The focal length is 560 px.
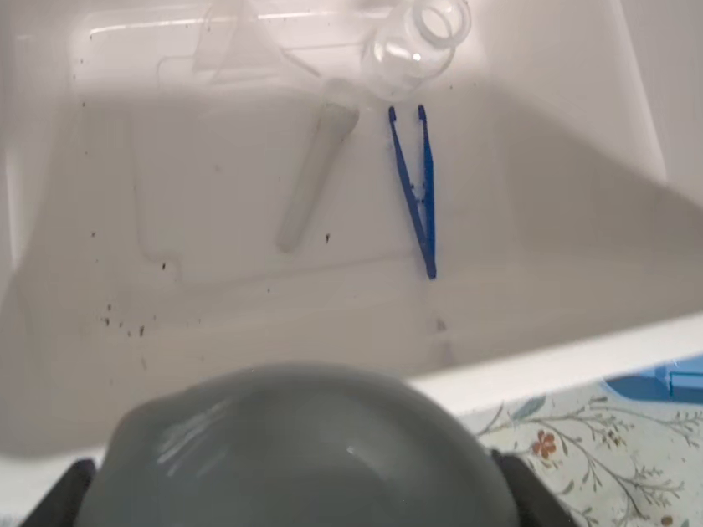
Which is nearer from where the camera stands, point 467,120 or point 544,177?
point 544,177

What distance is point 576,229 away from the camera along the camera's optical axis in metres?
0.346

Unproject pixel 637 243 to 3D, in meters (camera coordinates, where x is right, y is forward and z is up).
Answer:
(0.143, 0.306, 0.013)

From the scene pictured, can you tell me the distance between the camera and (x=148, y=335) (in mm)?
323

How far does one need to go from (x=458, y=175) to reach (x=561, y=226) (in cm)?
7.1

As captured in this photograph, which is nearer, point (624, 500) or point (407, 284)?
point (407, 284)

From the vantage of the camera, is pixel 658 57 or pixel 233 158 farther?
pixel 233 158

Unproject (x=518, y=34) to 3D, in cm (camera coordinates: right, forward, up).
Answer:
(10.6, 35.6, 13.8)

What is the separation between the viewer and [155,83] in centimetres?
32.8

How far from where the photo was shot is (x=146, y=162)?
1.065 feet

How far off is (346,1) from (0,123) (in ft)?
0.791

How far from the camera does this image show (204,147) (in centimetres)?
33.5

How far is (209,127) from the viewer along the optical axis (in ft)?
1.105

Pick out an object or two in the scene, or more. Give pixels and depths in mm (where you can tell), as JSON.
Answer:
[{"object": "white pestle", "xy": [317, 161], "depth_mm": 355}, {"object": "small glass flask", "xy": [421, 39]}, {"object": "blue tweezers", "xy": [428, 206], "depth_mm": 373}, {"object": "round white mortar bowl", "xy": [299, 502]}]

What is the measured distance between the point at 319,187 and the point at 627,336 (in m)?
0.196

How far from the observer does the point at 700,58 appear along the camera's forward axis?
25.9 centimetres

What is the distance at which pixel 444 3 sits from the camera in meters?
0.304

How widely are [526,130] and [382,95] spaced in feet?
0.310
